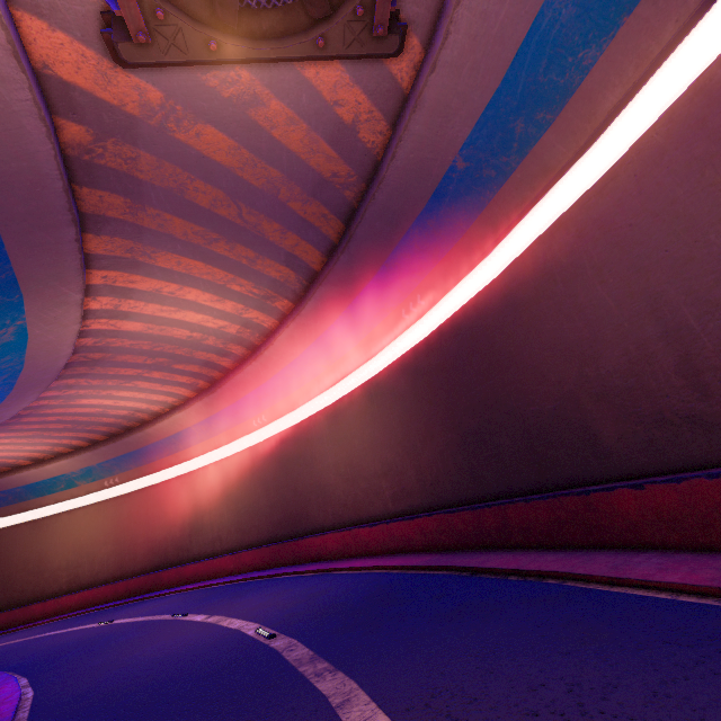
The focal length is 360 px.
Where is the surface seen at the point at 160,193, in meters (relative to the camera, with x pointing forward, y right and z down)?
(10.53, -5.84, -4.89)

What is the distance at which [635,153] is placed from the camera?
24.2 feet

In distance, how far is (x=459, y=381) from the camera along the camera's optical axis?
12.9 metres

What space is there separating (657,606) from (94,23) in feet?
45.5

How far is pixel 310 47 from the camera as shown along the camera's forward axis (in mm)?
7238

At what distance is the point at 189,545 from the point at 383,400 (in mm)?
20220

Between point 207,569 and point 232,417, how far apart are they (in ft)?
33.6

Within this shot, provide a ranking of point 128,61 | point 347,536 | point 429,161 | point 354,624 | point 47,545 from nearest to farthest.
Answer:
point 128,61
point 354,624
point 429,161
point 347,536
point 47,545

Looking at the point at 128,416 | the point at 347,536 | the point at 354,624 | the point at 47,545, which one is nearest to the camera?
the point at 354,624

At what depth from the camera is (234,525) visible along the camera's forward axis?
24.6 metres

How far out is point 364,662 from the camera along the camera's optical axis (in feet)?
19.7

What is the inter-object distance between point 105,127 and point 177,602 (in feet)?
69.4

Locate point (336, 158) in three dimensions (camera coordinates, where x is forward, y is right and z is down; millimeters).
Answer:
(10789, -725, -6052)

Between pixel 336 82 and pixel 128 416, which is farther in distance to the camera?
pixel 128 416

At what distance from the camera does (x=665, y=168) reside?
22.9 feet

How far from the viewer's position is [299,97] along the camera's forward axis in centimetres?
909

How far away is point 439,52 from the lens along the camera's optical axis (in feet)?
26.3

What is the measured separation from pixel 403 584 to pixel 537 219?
10987 mm

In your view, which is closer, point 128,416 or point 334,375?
point 334,375

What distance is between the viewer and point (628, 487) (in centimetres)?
765

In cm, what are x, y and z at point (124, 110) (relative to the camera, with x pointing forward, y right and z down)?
(834, -546, -577)

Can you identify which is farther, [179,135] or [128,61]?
[179,135]

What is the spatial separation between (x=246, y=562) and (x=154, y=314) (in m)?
16.3
